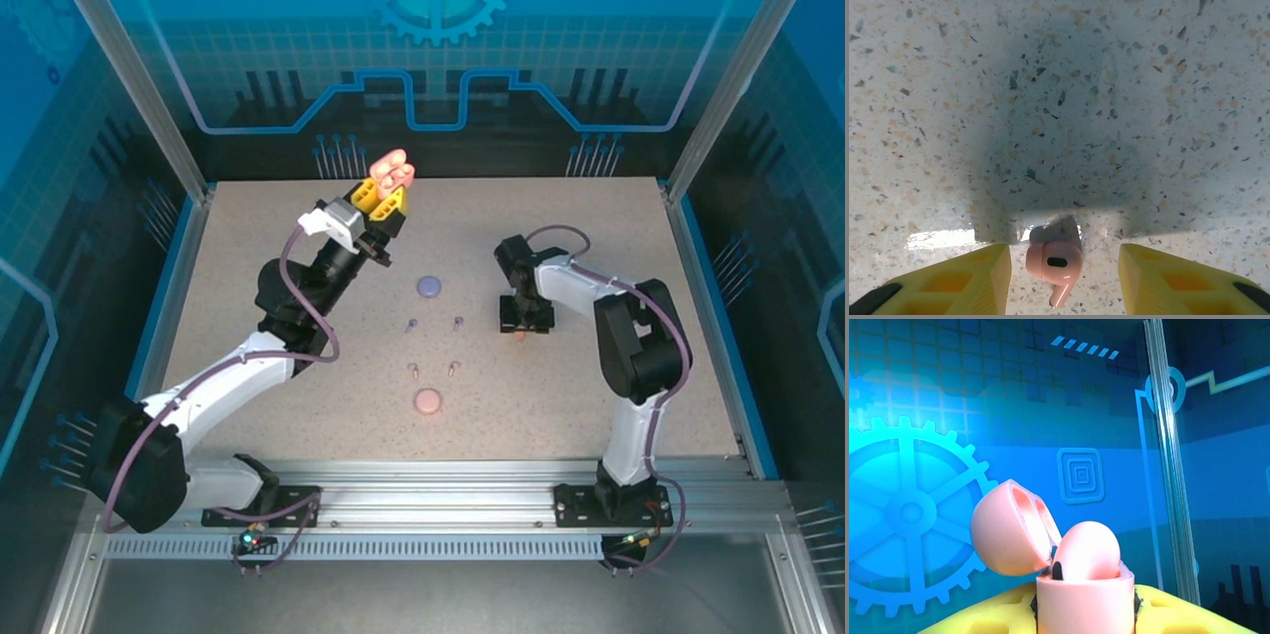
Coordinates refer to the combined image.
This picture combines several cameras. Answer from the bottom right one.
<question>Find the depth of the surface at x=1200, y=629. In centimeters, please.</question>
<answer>Roughly 6.5 cm.</answer>
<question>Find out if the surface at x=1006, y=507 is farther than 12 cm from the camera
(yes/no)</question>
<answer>No.</answer>
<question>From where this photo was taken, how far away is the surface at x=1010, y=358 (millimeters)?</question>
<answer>642 mm or so.</answer>
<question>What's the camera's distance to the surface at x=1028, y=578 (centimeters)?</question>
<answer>Depth: 59.9 cm.</answer>
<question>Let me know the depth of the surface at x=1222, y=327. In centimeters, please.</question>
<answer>It's 73.0 cm away.</answer>
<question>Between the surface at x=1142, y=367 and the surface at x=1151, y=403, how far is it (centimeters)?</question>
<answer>approx 9.6 cm</answer>
